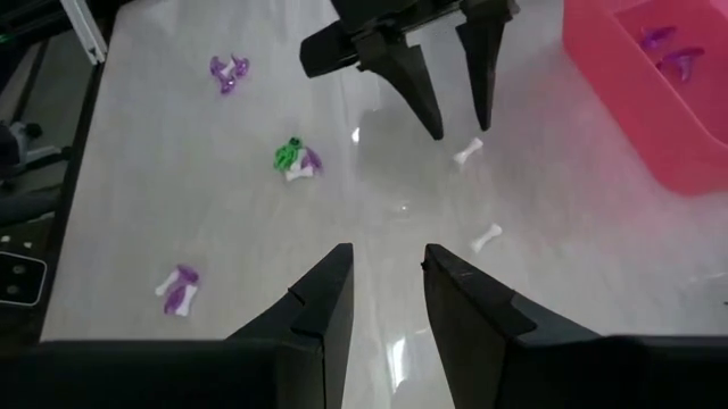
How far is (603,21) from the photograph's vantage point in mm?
233

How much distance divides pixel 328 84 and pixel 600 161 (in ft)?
0.787

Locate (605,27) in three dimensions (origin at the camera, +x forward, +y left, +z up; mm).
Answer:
(234, -156, 111)

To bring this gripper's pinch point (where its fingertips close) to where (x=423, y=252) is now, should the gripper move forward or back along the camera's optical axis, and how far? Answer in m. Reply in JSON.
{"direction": "forward", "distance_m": 0.153}

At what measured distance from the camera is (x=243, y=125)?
1.200 ft

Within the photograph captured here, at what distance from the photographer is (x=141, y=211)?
35.4 cm

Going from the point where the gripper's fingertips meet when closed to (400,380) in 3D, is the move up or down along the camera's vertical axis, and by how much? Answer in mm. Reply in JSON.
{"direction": "down", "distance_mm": 94}

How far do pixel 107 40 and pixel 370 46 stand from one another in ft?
1.543

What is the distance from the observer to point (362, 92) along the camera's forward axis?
34.2 cm

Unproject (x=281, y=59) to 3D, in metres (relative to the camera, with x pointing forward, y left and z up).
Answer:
(0.392, 0.086, 0.152)

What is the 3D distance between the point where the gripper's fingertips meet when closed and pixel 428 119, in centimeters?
17.9

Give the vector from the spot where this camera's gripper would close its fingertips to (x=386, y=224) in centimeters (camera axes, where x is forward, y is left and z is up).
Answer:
(17.0, -0.8, 0.1)

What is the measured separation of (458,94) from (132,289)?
327 mm

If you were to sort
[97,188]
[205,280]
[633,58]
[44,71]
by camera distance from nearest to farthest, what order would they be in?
[633,58]
[205,280]
[97,188]
[44,71]

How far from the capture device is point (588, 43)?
26.2 centimetres

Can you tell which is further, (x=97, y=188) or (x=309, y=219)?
(x=97, y=188)

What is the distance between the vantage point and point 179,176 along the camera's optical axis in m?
0.360

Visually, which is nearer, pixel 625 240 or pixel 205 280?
pixel 625 240

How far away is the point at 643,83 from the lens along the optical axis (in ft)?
0.708

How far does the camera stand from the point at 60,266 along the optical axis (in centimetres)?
35.2

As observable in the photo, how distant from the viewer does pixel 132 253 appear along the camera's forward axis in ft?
1.097

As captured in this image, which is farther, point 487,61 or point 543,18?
point 543,18

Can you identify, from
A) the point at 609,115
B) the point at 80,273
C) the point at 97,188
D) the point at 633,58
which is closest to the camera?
the point at 633,58

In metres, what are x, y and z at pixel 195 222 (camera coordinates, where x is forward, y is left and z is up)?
(0.330, 0.150, -0.018)

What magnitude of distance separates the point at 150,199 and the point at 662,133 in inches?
16.14

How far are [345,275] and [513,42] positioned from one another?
31.4 centimetres

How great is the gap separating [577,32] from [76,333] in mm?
474
